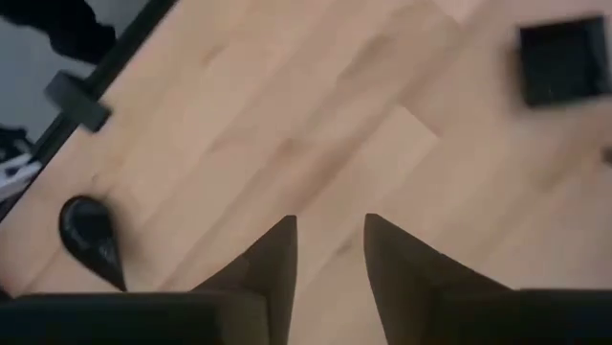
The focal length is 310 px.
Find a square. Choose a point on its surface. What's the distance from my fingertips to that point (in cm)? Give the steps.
Where the fingertips would meet: at (333, 227), depth: about 10.9 cm
Square: at (561, 62), depth: about 23.4 cm
Ahead = object depth - fingertip depth = 23.4 - 10.9 = 12.5 cm
Right of the fingertips: about 18.5 cm
Down from the fingertips: about -10.3 cm
Straight-line distance = sqrt(ahead^2 + right^2 + down^2) = sqrt(12.5^2 + 18.5^2 + (-10.3)^2) = 24.6 cm
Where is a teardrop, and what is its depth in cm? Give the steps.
Location: (91, 235)
Opposite edges: (67, 249), (117, 240)
Size in the image = sqrt((117 - 67)^2 + (249 - 240)^2) = 51 px
Physical size: about 4.2 cm
Depth = focal length * physical size / size in the image = 310 * 4.2 / 51 = 25.5 cm
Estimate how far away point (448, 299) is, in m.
0.06
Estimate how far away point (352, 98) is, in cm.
25.4
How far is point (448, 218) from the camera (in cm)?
24.9
